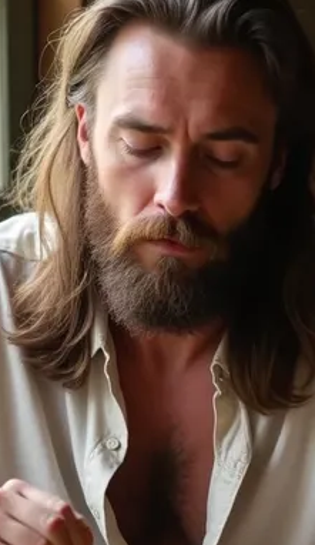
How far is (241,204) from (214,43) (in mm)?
175

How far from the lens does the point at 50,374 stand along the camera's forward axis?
1.80m

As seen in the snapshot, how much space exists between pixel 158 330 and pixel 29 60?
0.65 meters

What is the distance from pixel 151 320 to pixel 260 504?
0.79ft

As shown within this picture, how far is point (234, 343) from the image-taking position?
1.85 m

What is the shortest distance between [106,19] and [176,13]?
11 cm

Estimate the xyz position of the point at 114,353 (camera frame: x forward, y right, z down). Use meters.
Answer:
(1.84, -0.05, 0.09)

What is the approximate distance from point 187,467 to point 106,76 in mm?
445

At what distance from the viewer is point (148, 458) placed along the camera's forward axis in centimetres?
182

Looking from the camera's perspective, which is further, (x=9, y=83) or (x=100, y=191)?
(x=9, y=83)

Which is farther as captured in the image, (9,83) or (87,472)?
(9,83)

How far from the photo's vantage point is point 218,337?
6.18 ft

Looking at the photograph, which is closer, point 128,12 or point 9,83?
point 128,12

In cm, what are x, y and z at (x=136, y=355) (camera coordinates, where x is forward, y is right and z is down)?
(187, -2, 10)

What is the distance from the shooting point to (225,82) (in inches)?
68.9

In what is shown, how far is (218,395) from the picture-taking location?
1.80 metres

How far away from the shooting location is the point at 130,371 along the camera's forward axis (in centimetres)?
187

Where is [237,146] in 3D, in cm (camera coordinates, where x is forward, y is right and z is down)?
(174, 8, -13)

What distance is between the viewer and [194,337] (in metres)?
1.87

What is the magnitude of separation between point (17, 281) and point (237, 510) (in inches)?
14.2

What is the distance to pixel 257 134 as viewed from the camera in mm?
1788
